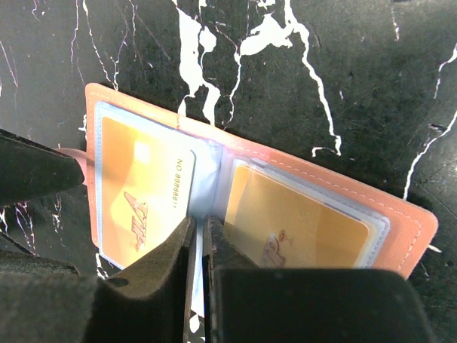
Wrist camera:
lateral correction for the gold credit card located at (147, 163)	left
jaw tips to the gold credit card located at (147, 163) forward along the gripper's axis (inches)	0.9
